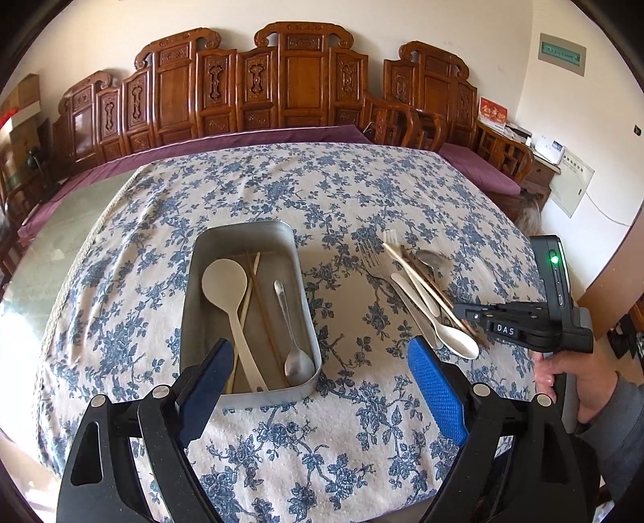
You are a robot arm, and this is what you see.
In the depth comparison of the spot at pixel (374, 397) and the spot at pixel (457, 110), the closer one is the spot at pixel (374, 397).
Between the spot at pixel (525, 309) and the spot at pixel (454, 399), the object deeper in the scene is the spot at pixel (525, 309).
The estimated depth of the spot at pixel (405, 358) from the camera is 9.9 inches.
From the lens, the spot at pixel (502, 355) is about 9.9 inches away.
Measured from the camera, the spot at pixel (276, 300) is 11.5 inches away.
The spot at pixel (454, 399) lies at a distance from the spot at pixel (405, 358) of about 7.7 inches.
